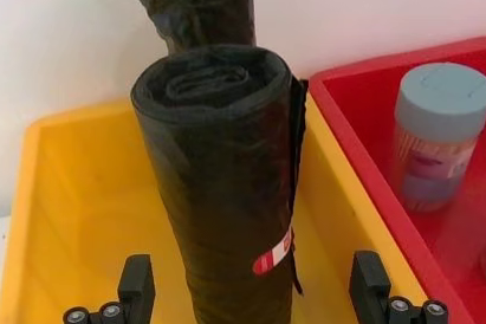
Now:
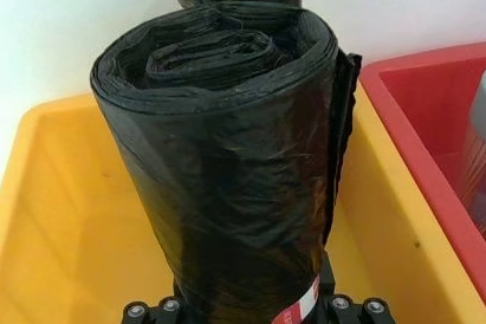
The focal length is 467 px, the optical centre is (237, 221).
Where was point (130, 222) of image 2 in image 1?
[120, 217]
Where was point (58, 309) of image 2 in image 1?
[68, 291]
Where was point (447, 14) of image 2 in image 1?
[375, 30]
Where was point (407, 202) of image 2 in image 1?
[346, 184]
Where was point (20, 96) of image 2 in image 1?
[19, 112]
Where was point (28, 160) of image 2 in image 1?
[35, 167]
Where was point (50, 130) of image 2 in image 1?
[48, 141]
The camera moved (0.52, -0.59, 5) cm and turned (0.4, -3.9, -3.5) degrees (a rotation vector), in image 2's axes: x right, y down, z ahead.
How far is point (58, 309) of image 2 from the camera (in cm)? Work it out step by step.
Same point in image 1: (68, 291)
Lens distortion: small
Without the rotation = (68, 291) rotated by (-0.4, 3.9, 3.5) degrees = (99, 283)
Shift in x = 99 - 58 = 41 px
Pixels from centre = 99 - 237 = -138 px
Depth = (focal length · move right - pixels from centre · move ahead) / shift = (467 · 0.52 - (-138) · 5) / 41 = (242.84 - (-690)) / 41 = 932.84 / 41 = 22.8 cm
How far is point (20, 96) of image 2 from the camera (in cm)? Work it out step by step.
Same point in image 1: (19, 112)
Lens distortion: small
Without the rotation = (19, 112) rotated by (-0.4, 3.9, 3.5) degrees = (64, 107)
Shift in x = 64 - 20 = 44 px
Pixels from centre = 64 - 237 = -173 px
Depth = (focal length · move right - pixels from centre · move ahead) / shift = (467 · 0.52 - (-173) · 5) / 44 = (242.84 - (-865)) / 44 = 1107.84 / 44 = 25.2 cm
